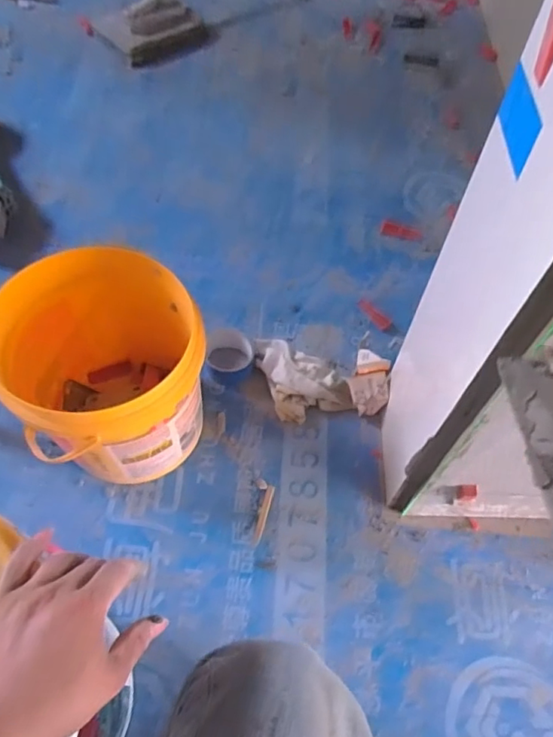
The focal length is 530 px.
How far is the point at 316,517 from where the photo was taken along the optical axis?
753 millimetres

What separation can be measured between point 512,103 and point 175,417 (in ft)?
1.568

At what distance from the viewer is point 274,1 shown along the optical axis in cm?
153.2

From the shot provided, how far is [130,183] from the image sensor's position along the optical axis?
1101 mm

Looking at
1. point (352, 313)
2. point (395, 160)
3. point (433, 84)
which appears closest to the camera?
point (352, 313)

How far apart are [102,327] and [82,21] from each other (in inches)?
39.75

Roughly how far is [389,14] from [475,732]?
1.612m

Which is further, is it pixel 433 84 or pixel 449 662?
pixel 433 84

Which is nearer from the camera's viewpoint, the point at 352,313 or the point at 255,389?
the point at 255,389

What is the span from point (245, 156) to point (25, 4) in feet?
2.471

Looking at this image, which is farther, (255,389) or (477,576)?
(255,389)

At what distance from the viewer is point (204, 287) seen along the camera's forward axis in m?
1.004

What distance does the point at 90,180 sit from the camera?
110.1cm

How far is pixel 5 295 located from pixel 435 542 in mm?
643

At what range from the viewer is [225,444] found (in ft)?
2.679

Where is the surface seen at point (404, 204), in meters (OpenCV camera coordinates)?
(0.267, -0.322, 1.124)

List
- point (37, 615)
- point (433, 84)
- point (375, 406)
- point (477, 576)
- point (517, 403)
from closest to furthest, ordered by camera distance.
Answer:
point (37, 615) → point (517, 403) → point (477, 576) → point (375, 406) → point (433, 84)

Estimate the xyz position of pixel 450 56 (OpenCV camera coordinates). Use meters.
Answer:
(0.436, -0.747, 1.390)

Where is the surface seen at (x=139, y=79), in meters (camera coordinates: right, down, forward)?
(-0.298, -0.627, 1.306)

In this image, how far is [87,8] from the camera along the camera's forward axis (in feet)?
4.824

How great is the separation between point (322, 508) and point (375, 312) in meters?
0.383

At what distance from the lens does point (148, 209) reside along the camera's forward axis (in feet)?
3.556

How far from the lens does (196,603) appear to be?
0.678m
